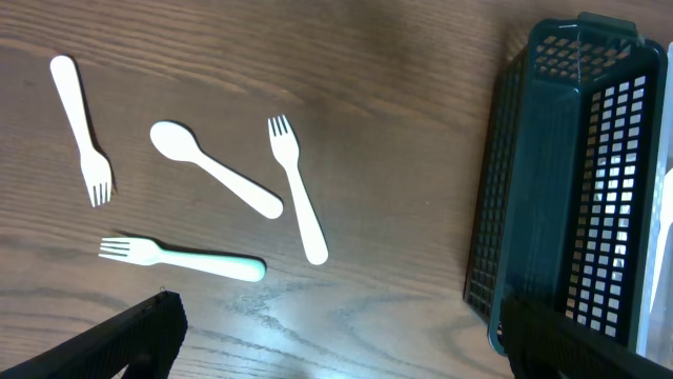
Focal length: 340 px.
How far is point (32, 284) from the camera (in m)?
0.336
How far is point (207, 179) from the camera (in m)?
0.353
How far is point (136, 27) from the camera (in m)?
0.357
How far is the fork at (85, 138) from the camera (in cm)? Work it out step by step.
Actual size ≈ 15.6 cm
Opposite edges: (61, 56), (105, 202)
Apparent size = √((105 - 61)² + (202 - 56)²) = 152 px
Distance = focal length × actual size / apparent size = 340 × 15.6 / 152 = 34.9 cm
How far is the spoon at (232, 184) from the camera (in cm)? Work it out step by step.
Actual size ≈ 16.0 cm
Opposite edges: (152, 125), (276, 217)
Apparent size = √((276 - 152)² + (217 - 125)²) = 154 px
Distance = focal length × actual size / apparent size = 340 × 16.0 / 154 = 35.3 cm
